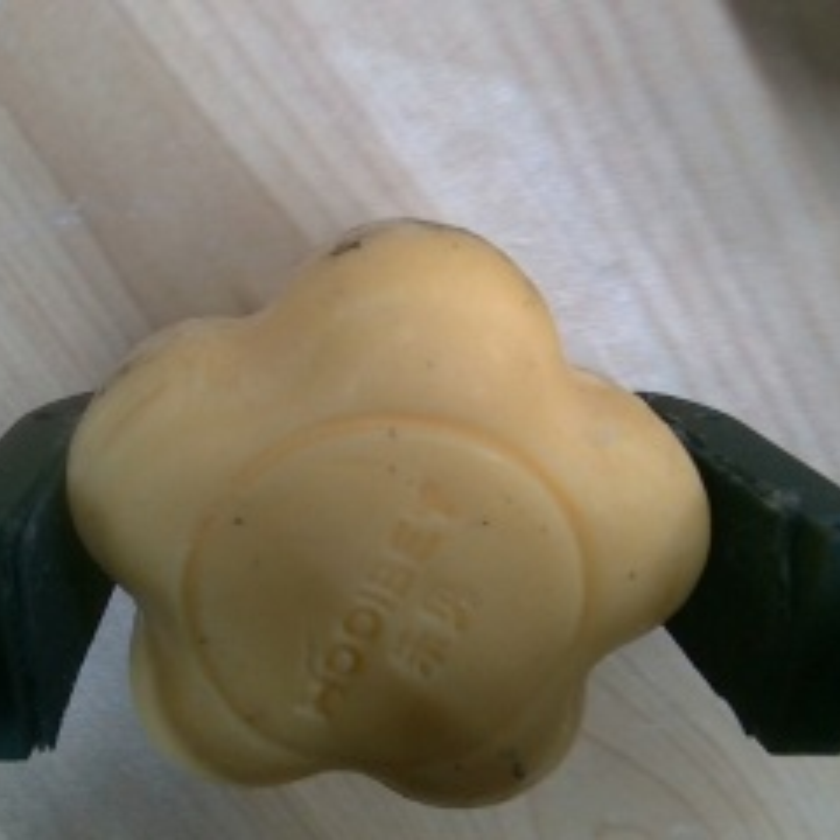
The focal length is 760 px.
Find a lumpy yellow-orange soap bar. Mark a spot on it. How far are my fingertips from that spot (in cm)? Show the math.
Where the fingertips would meet: pixel (387, 463), depth ≈ 11.2 cm
Lumpy yellow-orange soap bar: pixel (393, 516), depth ≈ 6.1 cm
Forward = object depth - fingertip depth = 6.1 - 11.2 = -5.1 cm
Right of the fingertips ≈ -0.4 cm
Down from the fingertips ≈ 0.1 cm
Total distance = √(forward² + right² + down²) = √((-5.1)² + (-0.4)² + 0.1²) = 5.1 cm
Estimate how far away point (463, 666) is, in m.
0.065
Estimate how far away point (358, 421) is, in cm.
6.0
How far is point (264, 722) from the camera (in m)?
0.067
